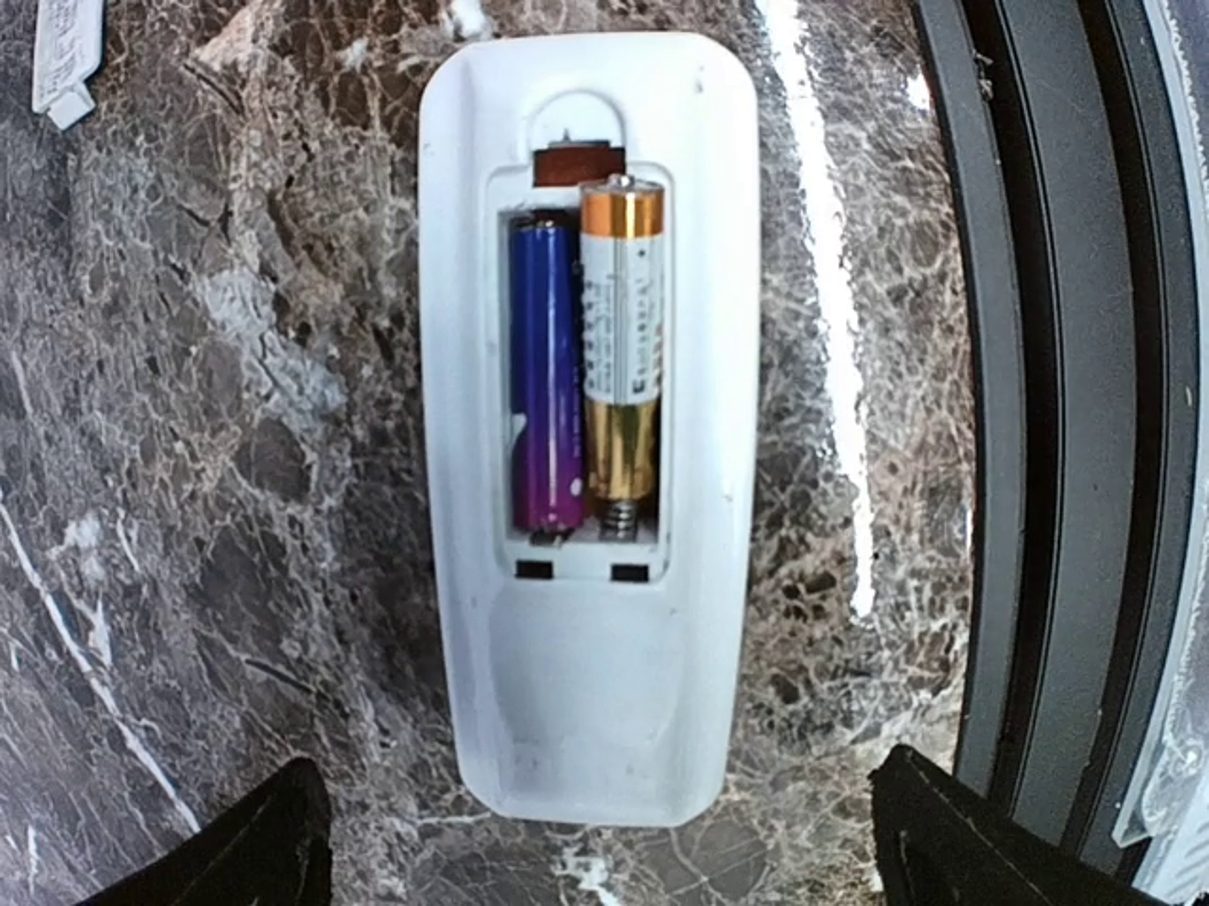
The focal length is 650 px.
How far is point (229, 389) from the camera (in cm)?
11.2
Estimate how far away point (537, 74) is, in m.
0.077
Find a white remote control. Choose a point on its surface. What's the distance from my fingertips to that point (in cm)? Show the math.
Where the fingertips would meet: at (604, 799), depth ≈ 9.2 cm
White remote control: at (586, 661), depth ≈ 9.3 cm
Forward = object depth - fingertip depth = 9.3 - 9.2 = 0.1 cm
Right of the fingertips ≈ -0.3 cm
Down from the fingertips ≈ -2.4 cm
Total distance = √(forward² + right² + down²) = √(0.1² + (-0.3)² + (-2.4)²) = 2.4 cm
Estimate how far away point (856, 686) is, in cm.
11.3
